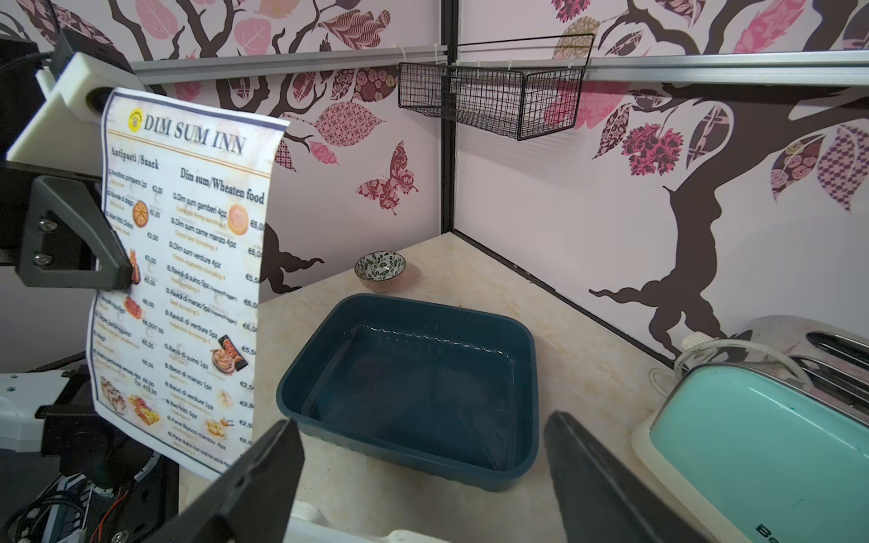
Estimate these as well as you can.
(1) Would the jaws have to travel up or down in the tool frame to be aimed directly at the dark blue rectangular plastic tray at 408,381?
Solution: down
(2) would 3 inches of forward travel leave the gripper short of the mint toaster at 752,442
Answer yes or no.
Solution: yes
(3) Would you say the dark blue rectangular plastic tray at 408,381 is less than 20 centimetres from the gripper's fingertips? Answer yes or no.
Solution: no
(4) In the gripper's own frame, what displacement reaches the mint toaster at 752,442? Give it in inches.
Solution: right by 12.3 inches, then down by 7.3 inches, then forward by 5.0 inches
